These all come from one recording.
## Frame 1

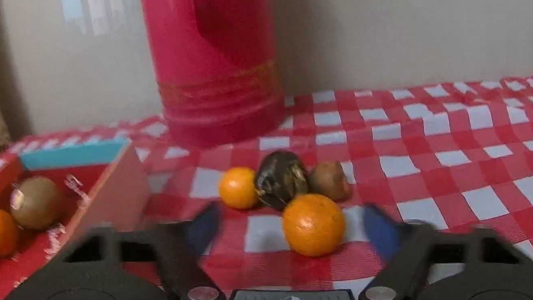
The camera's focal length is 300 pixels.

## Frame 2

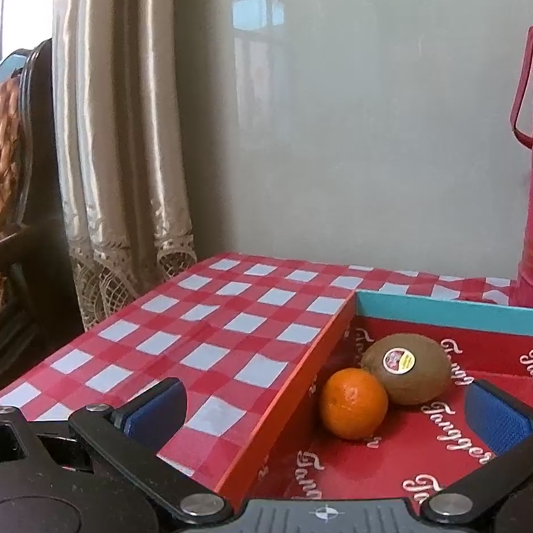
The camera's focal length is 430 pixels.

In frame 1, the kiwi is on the left.
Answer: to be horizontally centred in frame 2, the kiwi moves left.
